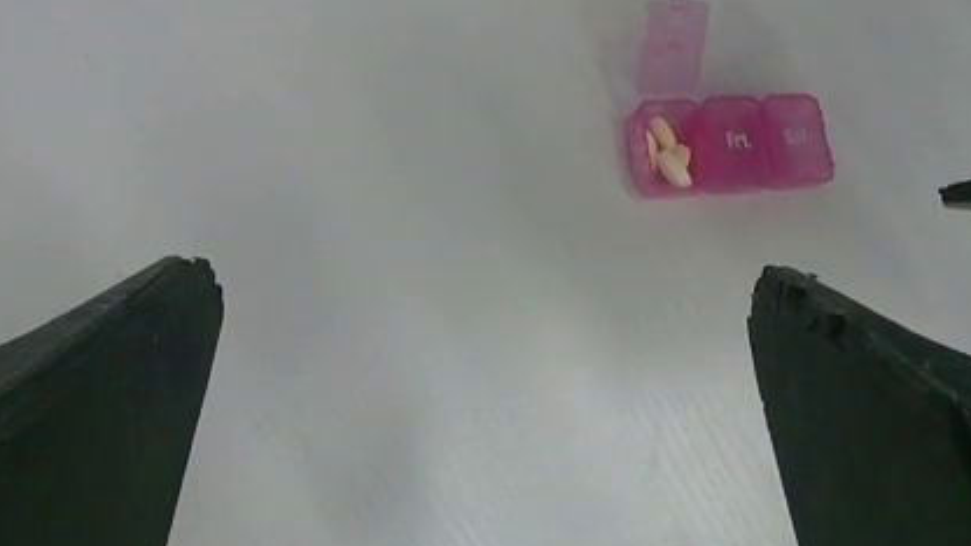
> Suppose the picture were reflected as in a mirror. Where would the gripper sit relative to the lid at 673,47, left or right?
right
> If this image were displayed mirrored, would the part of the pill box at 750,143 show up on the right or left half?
left
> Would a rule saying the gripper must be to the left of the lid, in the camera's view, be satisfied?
yes
